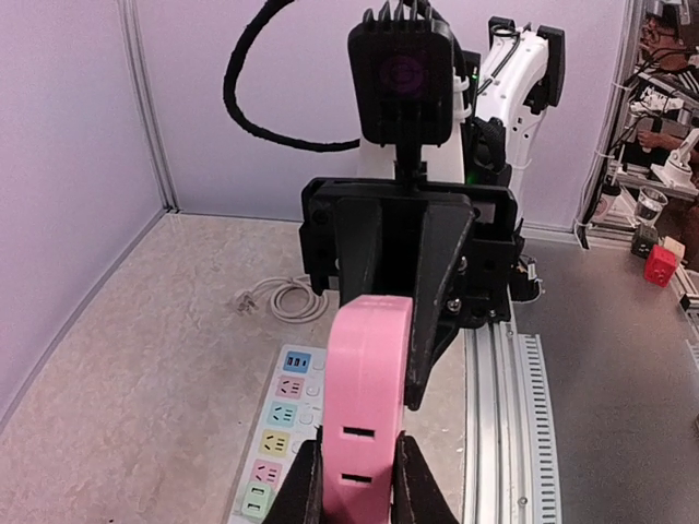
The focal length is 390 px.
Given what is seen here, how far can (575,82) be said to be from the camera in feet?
1.990

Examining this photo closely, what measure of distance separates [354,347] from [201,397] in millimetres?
506

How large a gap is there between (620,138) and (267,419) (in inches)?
32.11

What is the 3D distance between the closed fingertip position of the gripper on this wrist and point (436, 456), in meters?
0.407

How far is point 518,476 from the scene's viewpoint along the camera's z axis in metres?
0.402

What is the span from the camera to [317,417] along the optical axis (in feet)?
1.491

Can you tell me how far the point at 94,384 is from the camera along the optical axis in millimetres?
504

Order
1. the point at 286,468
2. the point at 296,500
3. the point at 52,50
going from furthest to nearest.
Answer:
the point at 52,50
the point at 286,468
the point at 296,500

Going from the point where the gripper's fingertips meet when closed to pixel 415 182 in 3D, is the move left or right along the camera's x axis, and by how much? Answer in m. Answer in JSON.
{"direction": "right", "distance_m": 0.028}

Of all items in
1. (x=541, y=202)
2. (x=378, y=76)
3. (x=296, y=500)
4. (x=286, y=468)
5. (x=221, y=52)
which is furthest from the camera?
(x=541, y=202)

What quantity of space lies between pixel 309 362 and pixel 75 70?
2.299 ft

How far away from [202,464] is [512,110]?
0.533 m

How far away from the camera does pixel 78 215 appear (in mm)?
637

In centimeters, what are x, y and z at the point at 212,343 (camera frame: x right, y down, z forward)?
(-22.1, 12.9, 58.2)

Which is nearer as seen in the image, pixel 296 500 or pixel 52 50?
pixel 296 500

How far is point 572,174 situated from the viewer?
72.6 cm

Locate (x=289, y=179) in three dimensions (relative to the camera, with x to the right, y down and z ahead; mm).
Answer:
(-140, -191, 868)

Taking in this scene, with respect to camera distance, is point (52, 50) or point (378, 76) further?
point (52, 50)

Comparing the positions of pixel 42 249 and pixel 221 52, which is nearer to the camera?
pixel 42 249

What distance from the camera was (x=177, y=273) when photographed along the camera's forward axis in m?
0.710

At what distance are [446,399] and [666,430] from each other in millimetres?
371

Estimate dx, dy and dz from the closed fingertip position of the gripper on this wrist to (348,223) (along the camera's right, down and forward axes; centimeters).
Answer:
(-0.2, -6.6, 5.5)

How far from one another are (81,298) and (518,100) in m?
0.819

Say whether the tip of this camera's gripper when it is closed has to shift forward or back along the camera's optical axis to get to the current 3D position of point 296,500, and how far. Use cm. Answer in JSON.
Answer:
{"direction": "back", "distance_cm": 2.9}

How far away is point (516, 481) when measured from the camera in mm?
397

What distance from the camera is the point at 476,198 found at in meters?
0.170

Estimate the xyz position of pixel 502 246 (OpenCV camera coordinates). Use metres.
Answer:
(0.066, -0.007, 0.160)
